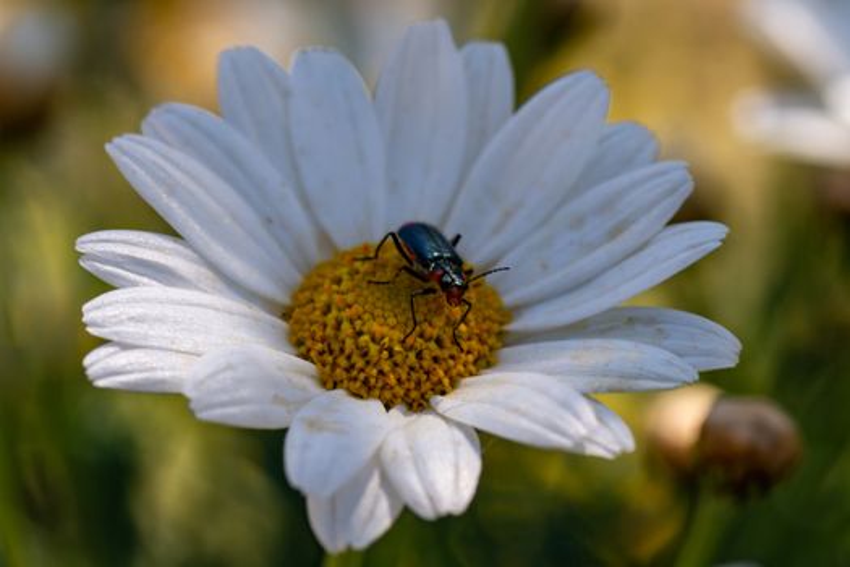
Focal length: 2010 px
Query: I want to know how far the white petal located at (625, 277) is from the camera.
A) 13 cm
B) 9 cm
C) 19 cm
Result: A
Query: If I'm looking through this camera, how far away is the flower bud located at (747, 444)?
A) 7 cm
B) 2 cm
C) 14 cm
D) 3 cm
Result: C
Query: Checking: how far is the iridescent blue beetle located at (431, 266) from my camera right now?
A) 6 cm
B) 13 cm
Result: B
